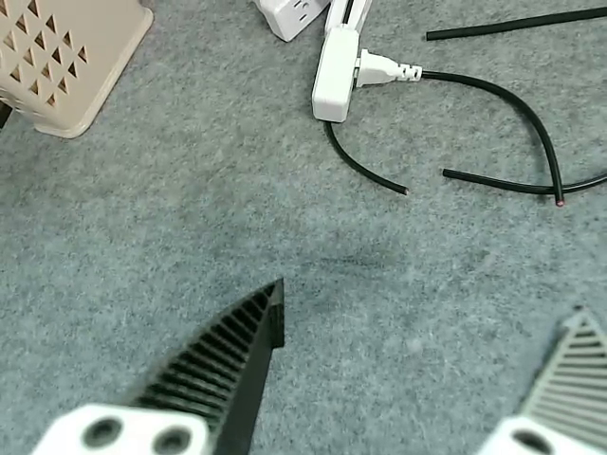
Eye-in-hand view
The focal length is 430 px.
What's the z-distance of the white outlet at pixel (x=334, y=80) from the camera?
About 24.3 cm.

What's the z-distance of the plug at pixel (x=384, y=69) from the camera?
About 25.2 cm.

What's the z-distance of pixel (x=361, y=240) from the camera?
About 23.3 cm.

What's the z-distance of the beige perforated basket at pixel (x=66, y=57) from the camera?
About 32.8 cm.

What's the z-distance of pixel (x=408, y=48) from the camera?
About 27.6 cm.

